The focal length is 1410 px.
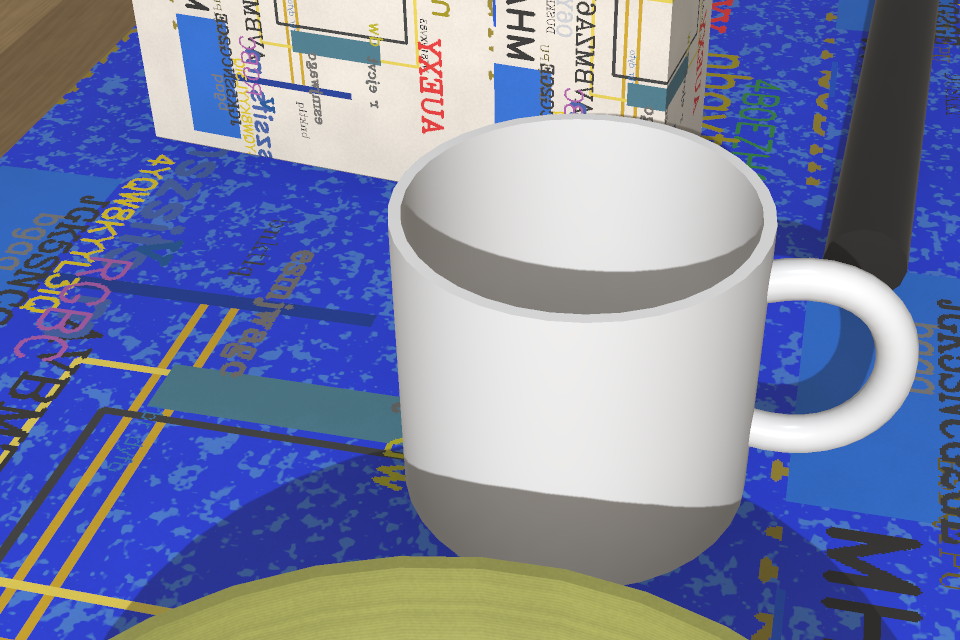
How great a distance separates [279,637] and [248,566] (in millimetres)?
84

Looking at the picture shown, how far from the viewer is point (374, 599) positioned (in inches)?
10.61

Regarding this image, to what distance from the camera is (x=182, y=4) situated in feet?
1.59

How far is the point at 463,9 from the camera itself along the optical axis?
0.45 m

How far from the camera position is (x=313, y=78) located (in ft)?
1.58

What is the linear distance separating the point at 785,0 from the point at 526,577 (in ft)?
1.35

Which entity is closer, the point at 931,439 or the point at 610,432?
the point at 610,432

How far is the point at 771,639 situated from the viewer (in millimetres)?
329

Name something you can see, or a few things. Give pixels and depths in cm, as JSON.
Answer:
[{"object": "mug", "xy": [607, 394], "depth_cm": 30.6}]

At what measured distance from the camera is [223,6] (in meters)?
0.48

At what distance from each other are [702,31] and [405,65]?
10.0 cm

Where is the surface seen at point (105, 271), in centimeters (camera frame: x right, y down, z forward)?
(-12.1, -1.6, 45.5)

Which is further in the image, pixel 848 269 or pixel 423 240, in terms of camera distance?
pixel 423 240

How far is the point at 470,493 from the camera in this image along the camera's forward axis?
0.34 meters

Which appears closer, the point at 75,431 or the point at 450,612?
the point at 450,612

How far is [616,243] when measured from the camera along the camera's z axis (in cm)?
38.4

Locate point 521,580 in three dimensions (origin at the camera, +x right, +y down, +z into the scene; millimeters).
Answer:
(8, 49, 266)
